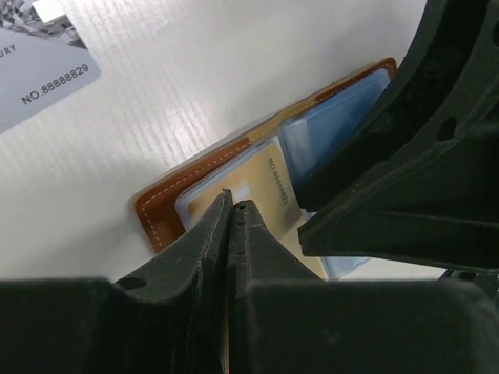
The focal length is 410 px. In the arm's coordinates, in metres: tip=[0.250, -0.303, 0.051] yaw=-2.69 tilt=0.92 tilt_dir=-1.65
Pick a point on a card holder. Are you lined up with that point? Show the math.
Card holder: pixel (156, 204)
Spot straight below the gripper: (204, 197)
Gap right in the picture ~ -0.017 m
Gap up in the picture ~ -0.002 m
Picture right, in the arm's axes = (cos(yaw), sin(yaw)) = (cos(-2.69), sin(-2.69)) = (-0.900, -0.436)
Picture up, in the arm's axes = (-sin(yaw), cos(yaw)) = (0.436, -0.900)
Move = gap right * picture right + gap up * picture up = -0.017 * (-0.900, -0.436) + (-0.002) * (0.436, -0.900) = (0.014, 0.009) m
Target = tip + move = (0.250, -0.303) + (0.014, 0.009) = (0.264, -0.294) m
Length of the move = sqrt(0.014**2 + 0.009**2) = 0.017 m
Lined up (within 0.02 m)? 0.017 < 0.02, so yes
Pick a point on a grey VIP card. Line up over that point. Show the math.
Grey VIP card: pixel (1, 53)
Spot straight below the gripper: (204, 197)
Gap right in the picture ~ -0.068 m
Gap up in the picture ~ 0.055 m
Picture right, in the arm's axes = (cos(yaw), sin(yaw)) = (cos(-2.69), sin(-2.69)) = (-0.900, -0.436)
Picture up, in the arm's axes = (-sin(yaw), cos(yaw)) = (0.436, -0.900)
Move = gap right * picture right + gap up * picture up = -0.068 * (-0.900, -0.436) + 0.055 * (0.436, -0.900) = (0.085, -0.020) m
Target = tip + move = (0.250, -0.303) + (0.085, -0.020) = (0.335, -0.323) m
Length of the move = sqrt(0.085**2 + (-0.020)**2) = 0.087 m
Lined up before the move (within 0.02 m)? 0.087 >= 0.02, so no
